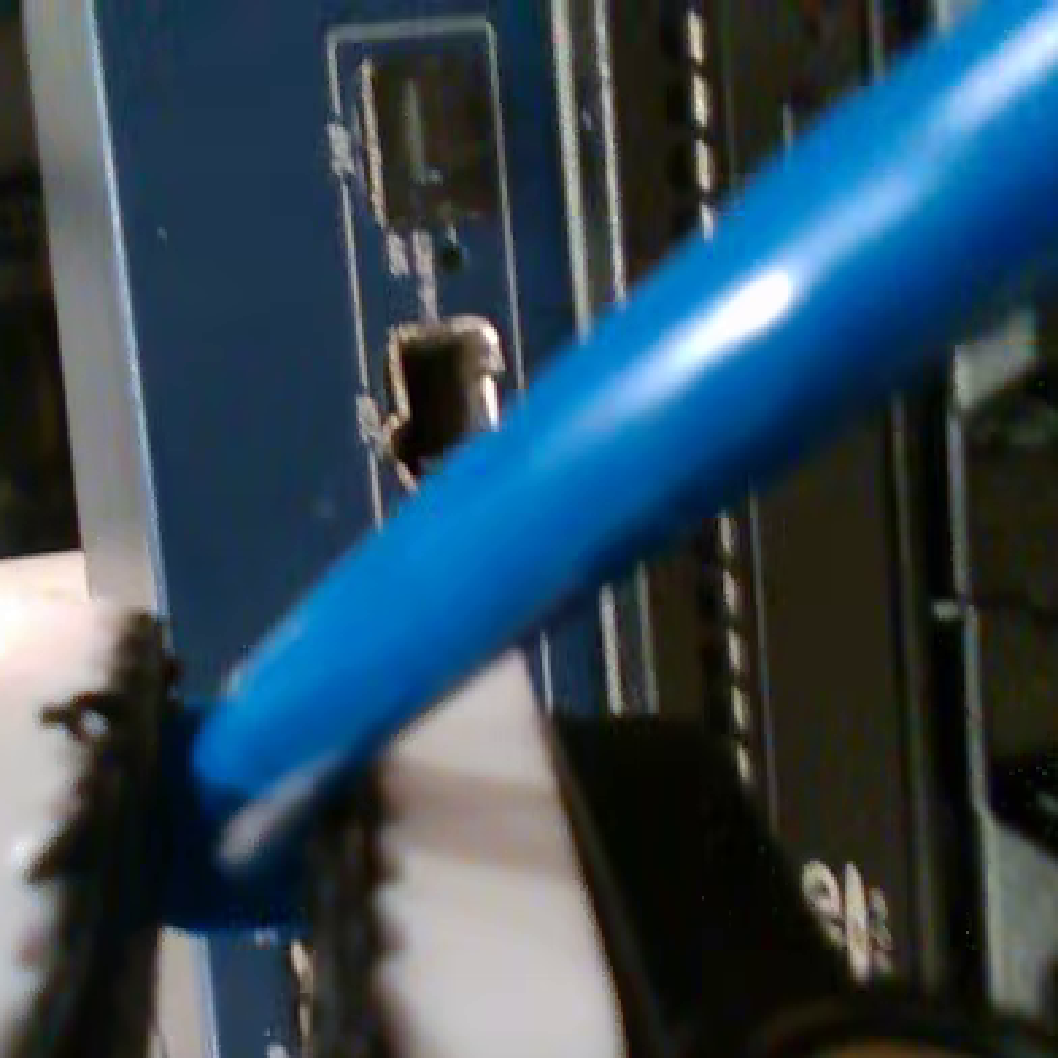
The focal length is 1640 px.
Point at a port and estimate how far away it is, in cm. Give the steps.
Location: (427, 122)
Edges: (366, 144), (495, 135)
Span in the image = √((495 − 366)² + (144 − 135)²) = 129 px
True span ≈ 1.3 cm
Depth = focal length × true span / span in the image = 1640 × 1.3 / 129 = 16.5 cm
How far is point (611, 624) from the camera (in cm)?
17.2
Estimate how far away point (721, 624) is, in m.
0.17
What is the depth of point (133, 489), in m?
0.17
